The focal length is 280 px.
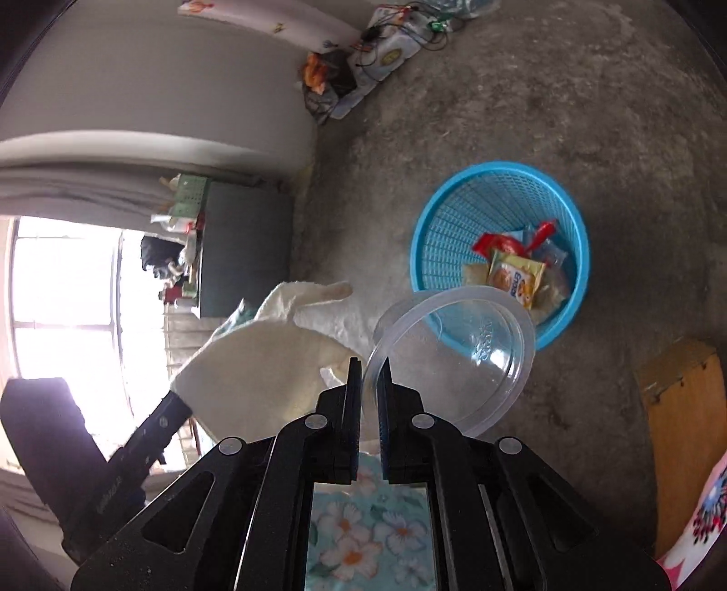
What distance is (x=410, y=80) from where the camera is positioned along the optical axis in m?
0.650

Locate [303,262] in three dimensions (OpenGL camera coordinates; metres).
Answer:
(-0.263, 0.144, -1.073)

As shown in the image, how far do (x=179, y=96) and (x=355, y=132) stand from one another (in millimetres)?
719

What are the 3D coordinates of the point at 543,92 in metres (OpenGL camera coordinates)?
(0.361, 0.431, -0.379)

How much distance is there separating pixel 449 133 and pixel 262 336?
24.96 inches

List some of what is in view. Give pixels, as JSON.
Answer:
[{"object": "clear plastic bowl", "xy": [459, 355]}, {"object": "towel", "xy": [254, 368]}]

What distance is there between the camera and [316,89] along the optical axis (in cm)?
69.4

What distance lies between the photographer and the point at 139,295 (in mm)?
1732

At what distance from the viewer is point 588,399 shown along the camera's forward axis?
0.356 meters

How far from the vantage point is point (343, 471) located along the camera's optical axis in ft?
0.208

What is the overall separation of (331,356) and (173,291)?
1225mm

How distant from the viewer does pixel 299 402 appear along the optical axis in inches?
6.89

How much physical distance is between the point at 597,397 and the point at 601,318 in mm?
139

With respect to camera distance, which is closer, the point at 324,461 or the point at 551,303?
the point at 324,461

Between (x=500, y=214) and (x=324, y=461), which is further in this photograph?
(x=500, y=214)

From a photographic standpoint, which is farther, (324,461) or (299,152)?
(299,152)

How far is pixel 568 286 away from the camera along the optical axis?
0.316 metres

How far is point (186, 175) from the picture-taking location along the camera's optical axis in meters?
0.871
